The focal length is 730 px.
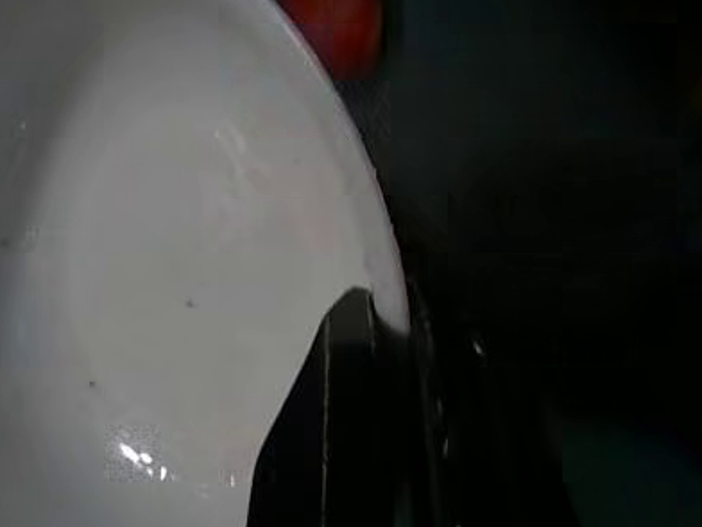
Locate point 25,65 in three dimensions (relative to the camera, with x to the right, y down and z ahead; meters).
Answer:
(-0.062, -0.038, 0.136)

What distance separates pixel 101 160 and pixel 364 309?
0.081 meters

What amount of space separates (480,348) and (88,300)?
103mm

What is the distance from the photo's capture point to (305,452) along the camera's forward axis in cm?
7.7

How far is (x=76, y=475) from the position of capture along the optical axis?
0.162m

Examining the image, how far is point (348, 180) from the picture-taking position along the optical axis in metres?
0.087

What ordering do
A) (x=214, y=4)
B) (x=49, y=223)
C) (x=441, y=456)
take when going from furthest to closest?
(x=49, y=223)
(x=214, y=4)
(x=441, y=456)

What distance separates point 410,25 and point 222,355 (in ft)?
0.498

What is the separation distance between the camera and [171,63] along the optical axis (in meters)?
0.127

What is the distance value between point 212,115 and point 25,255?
61 millimetres

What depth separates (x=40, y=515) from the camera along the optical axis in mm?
159

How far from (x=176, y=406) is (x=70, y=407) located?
2.7cm

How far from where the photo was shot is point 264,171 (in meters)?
0.127

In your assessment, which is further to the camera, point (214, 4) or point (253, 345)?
point (253, 345)

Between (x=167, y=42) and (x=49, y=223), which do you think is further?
(x=49, y=223)

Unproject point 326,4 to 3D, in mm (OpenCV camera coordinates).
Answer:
(-8, -87, 242)

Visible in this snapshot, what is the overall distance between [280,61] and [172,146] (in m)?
0.057

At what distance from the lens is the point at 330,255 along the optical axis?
12.0cm

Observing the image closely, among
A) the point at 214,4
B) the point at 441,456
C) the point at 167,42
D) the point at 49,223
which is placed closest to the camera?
the point at 441,456

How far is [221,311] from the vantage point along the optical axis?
0.466 ft

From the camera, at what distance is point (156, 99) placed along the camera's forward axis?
0.440 feet

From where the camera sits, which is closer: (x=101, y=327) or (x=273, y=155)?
(x=273, y=155)

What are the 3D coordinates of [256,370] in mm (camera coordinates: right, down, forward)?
(-18, 20, 142)
